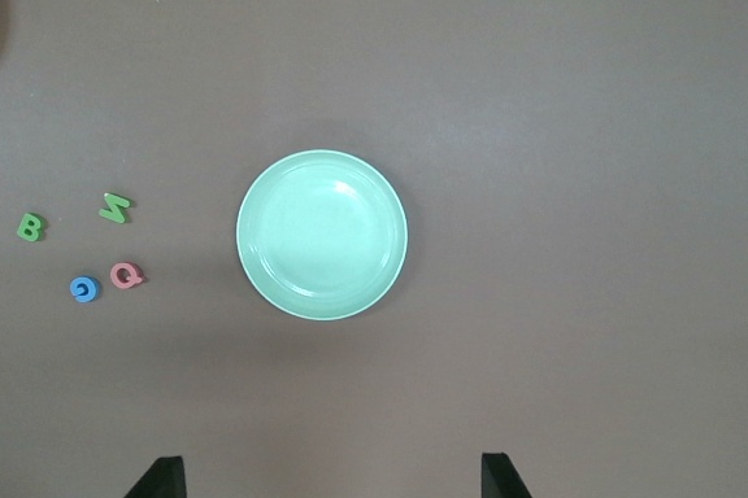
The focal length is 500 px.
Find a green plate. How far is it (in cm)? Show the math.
Position in the image: (321, 223)
Endpoints: (261, 174), (381, 294)
Size in the image = √((381 - 261)² + (294 - 174)²) = 170 px
Physical size ≈ 19.6 cm
Depth = focal length · physical size / size in the image = 500 · 19.6 / 170 = 57.6 cm
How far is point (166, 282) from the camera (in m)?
0.619
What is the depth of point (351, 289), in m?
0.613
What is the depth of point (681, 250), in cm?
60.4
